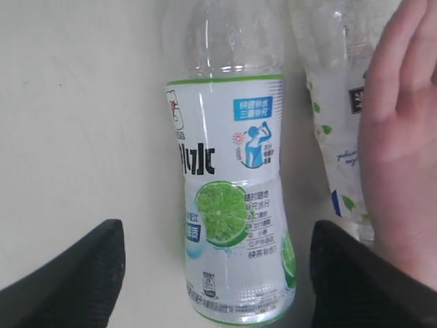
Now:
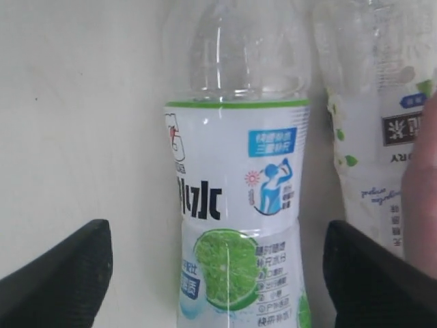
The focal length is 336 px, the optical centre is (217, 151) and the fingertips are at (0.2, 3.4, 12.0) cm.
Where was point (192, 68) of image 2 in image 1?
[186, 52]
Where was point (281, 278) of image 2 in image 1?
[266, 220]
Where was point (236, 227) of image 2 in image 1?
[228, 179]
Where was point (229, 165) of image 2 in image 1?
[219, 128]
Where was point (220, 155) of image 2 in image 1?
[212, 121]
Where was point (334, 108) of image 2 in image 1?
[310, 86]
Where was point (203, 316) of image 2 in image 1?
[205, 255]
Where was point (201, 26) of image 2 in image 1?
[192, 18]
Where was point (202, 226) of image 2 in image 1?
[200, 181]
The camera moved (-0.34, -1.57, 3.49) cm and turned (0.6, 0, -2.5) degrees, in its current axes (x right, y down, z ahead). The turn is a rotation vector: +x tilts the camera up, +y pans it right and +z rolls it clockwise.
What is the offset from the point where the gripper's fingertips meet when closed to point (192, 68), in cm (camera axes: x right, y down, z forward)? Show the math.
In image 1: (186, 52)
Lens distortion: small
With the camera's turn undone = (186, 52) rotated by (-0.6, 0, 2.5) degrees = (190, 55)
Shift in y = 55 − 68 = -13 px
Pixels from centre = 55 − 151 = -96 px
Depth = (focal length × move down − pixels from centre × move ahead) / shift = (336 × (-1.57) − (-96) × 3.49) / (-13) = (-527.52 − (-335.04)) / (-13) = -192.48 / (-13) = 14.8 cm
Right of the camera = (x − centre x) × depth / focal length = (192 − 217) × 14.8 / 336 = -1.1 cm
Down from the camera = (y − centre y) × depth / focal length = (68 − 151) × 14.8 / 336 = -3.7 cm
Offset = (right, down, depth) − fingertips = (-1.1, -3.7, 14.8) − (0.2, 3.4, 12.0) = (-1.3, -7.1, 2.8) cm
Is that point where the fingertips would close? no
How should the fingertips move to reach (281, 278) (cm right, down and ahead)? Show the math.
In image 1: (266, 220)
Lens distortion: small
With the camera's turn undone = (266, 220) rotated by (-0.6, 0, 2.5) degrees = (263, 226)
Shift in y = 226 − 278 = -52 px
Pixels from centre = 226 − 151 = 75 px
Depth = (focal length × move down − pixels from centre × move ahead) / shift = (336 × (-1.57) − 75 × 3.49) / (-52) = (-527.52 − 261.75) / (-52) = -789.27 / (-52) = 15.2 cm
Right of the camera = (x − centre x) × depth / focal length = (281 − 217) × 15.2 / 336 = 2.9 cm
Down from the camera = (y − centre y) × depth / focal length = (278 − 151) × 15.2 / 336 = 5.7 cm
Offset = (right, down, depth) − fingertips = (2.9, 5.7, 15.2) − (0.2, 3.4, 12.0) = (2.7, 2.3, 3.2) cm
Is that point where the fingertips would close? no
